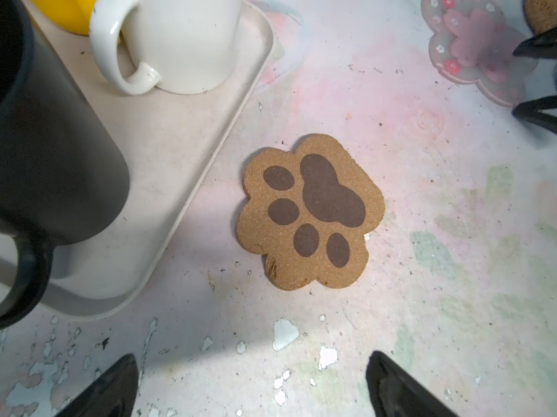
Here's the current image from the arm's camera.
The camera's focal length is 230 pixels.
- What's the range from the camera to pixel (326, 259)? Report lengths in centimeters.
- 18.6 cm.
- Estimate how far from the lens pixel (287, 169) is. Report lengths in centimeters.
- Around 19.7 cm.
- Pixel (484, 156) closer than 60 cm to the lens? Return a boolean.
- True
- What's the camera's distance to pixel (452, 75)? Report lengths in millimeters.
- About 288 mm.
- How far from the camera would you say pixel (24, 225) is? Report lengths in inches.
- I'd estimate 3.7 in.
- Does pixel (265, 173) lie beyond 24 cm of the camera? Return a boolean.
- False
